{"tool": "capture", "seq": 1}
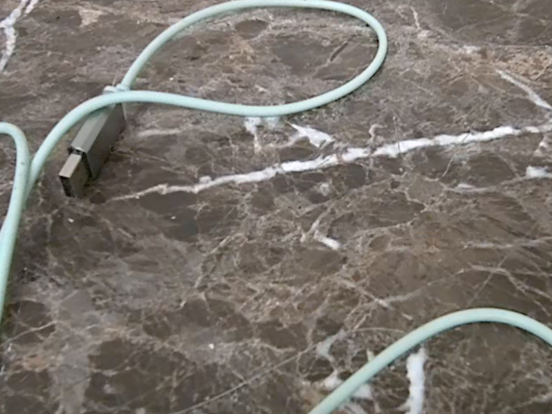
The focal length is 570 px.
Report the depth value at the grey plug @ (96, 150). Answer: Approx. 235 millimetres
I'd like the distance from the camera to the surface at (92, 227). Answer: Approx. 225 millimetres
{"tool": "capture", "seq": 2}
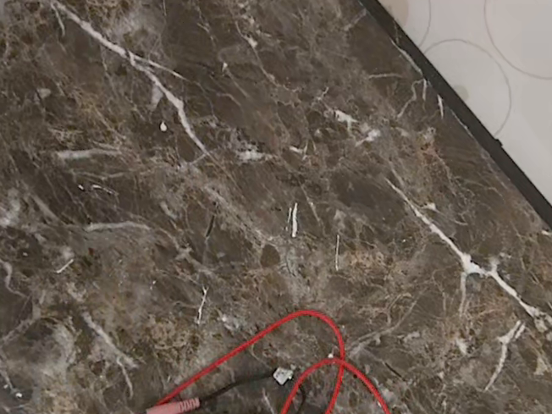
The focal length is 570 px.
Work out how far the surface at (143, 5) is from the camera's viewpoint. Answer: Approx. 468 millimetres
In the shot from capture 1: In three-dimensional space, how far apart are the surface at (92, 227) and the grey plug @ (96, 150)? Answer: Approx. 30 millimetres
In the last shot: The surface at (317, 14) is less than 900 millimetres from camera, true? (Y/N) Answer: Y
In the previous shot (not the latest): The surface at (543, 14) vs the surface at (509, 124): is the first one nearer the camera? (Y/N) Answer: N
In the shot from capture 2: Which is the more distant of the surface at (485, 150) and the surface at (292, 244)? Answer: The surface at (485, 150)
